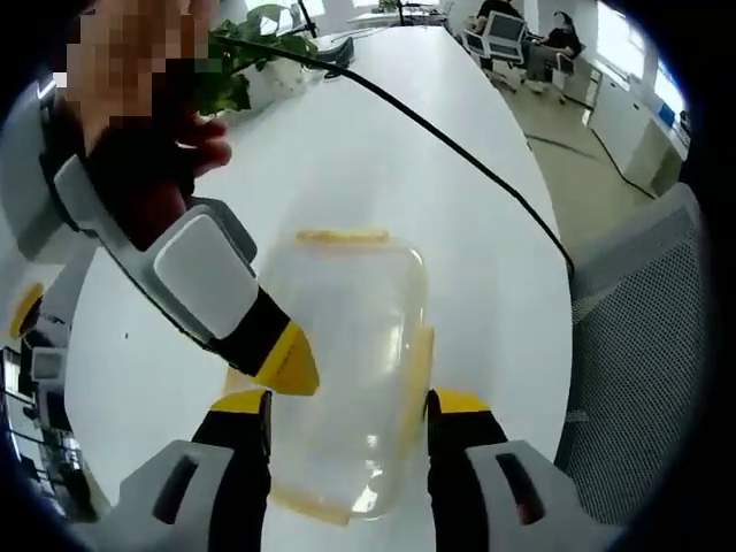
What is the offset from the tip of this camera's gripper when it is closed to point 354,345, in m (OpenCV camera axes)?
(-0.003, 0.005, 0.071)

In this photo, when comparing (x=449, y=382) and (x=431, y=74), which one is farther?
(x=431, y=74)

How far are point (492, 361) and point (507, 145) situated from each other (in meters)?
0.286

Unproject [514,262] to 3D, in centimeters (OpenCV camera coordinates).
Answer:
(14.3, -1.4, 19.6)

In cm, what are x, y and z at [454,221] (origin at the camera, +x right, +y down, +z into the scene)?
(9.2, -5.6, 22.4)

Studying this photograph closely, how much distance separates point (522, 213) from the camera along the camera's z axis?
0.214 m

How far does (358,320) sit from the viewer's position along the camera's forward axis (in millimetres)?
204

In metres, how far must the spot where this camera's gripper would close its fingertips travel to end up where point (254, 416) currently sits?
0.063

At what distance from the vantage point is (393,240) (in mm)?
228

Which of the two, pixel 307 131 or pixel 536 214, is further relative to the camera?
pixel 307 131

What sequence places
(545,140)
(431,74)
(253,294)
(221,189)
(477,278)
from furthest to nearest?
(545,140), (431,74), (221,189), (477,278), (253,294)

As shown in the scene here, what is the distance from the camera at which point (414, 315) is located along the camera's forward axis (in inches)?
7.72

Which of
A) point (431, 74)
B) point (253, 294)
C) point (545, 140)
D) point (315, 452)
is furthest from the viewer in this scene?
point (545, 140)

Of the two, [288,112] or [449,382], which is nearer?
[449,382]

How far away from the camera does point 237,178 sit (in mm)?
332

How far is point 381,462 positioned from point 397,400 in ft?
0.181

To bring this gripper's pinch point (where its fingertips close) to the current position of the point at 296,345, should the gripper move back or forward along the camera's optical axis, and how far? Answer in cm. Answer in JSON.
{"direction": "back", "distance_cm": 4.1}

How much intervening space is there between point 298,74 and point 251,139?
0.217 m

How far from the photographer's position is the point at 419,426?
0.522 ft

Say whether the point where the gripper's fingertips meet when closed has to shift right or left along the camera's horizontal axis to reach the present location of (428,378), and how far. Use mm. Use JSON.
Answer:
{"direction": "right", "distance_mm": 54}

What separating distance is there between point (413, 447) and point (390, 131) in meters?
0.373

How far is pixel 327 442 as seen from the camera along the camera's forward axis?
0.165 metres

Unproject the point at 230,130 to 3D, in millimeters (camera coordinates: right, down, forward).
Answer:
(-313, -352, 442)

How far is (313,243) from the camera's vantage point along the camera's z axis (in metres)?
0.246

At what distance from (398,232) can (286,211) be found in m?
0.136

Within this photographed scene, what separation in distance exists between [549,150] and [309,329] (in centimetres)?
196.2

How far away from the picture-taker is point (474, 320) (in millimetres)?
184
